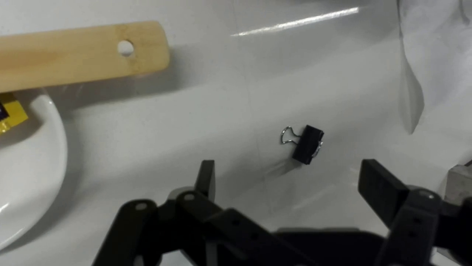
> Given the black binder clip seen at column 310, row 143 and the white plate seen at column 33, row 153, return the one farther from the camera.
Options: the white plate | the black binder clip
the black binder clip
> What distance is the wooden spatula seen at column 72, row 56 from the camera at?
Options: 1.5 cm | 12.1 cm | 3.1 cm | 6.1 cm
12.1 cm
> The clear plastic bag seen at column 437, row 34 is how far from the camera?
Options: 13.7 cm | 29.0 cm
29.0 cm
